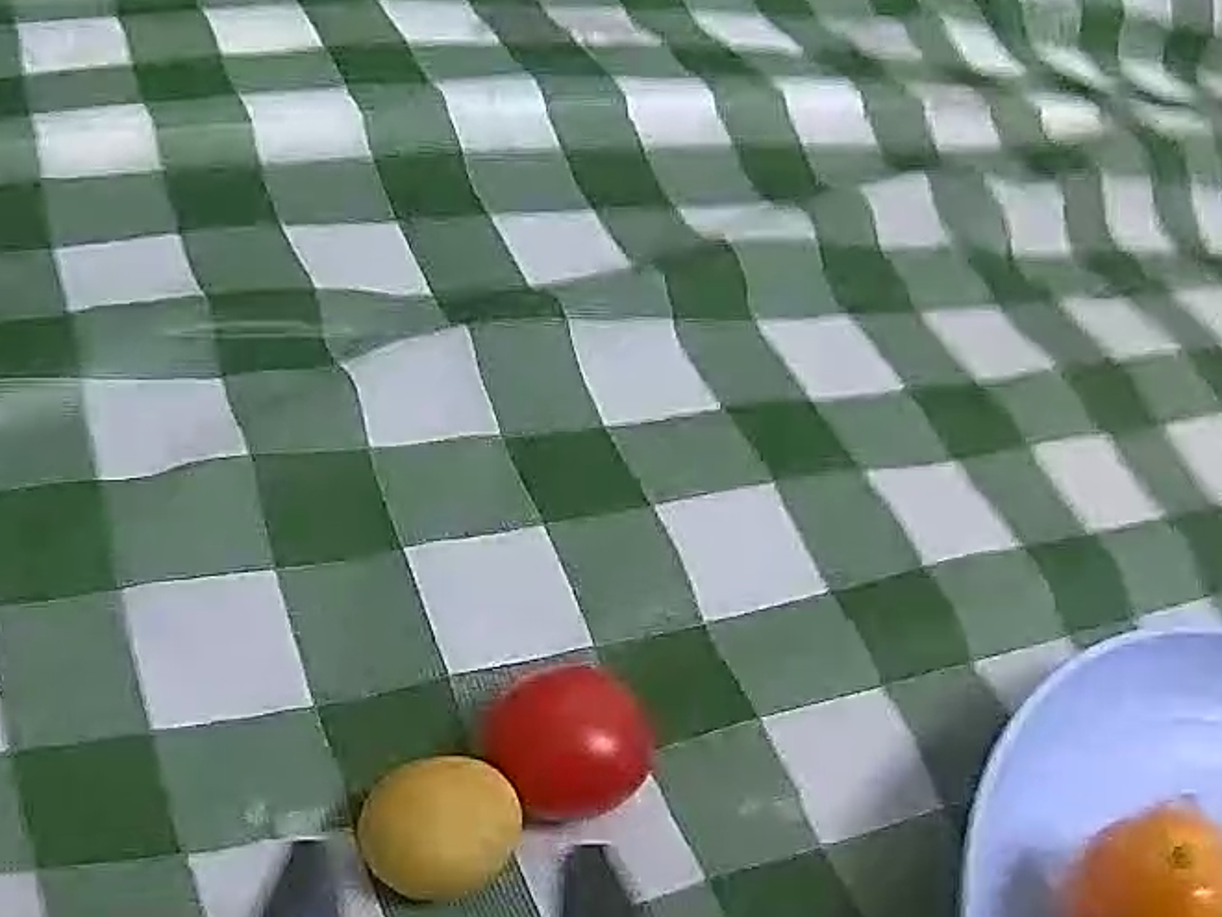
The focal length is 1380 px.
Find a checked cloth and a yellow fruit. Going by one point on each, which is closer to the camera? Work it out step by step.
Checked cloth: at (117, 52), depth ≈ 40.4 cm
Yellow fruit: at (436, 823), depth ≈ 24.2 cm
Comparison: 24.2 < 40.4
Answer: yellow fruit
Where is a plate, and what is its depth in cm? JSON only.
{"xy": [1165, 714], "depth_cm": 29.4}
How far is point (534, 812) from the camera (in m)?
0.259
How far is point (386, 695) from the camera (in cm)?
27.7
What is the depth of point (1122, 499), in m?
0.359
